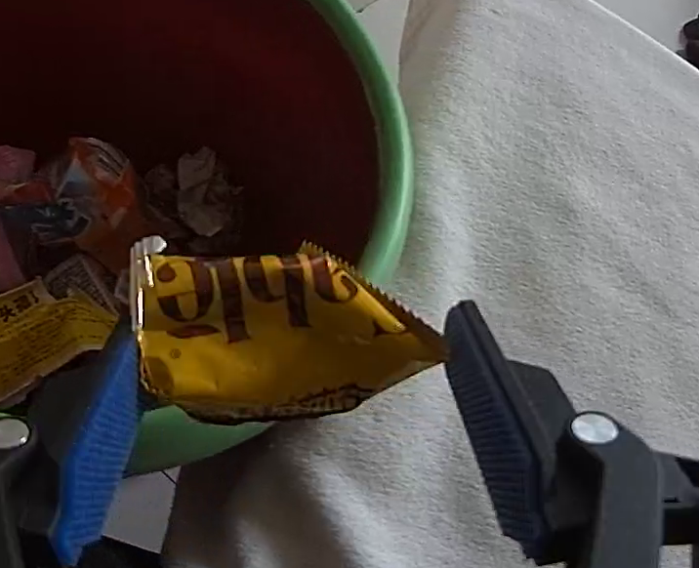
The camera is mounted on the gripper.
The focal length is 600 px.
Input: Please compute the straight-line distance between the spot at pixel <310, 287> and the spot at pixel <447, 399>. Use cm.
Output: ~12.0 cm
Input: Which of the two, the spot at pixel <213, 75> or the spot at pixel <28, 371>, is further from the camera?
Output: the spot at pixel <213, 75>
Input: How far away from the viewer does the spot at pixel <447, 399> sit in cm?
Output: ~21.9 cm
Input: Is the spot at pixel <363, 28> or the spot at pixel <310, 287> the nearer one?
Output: the spot at pixel <310, 287>
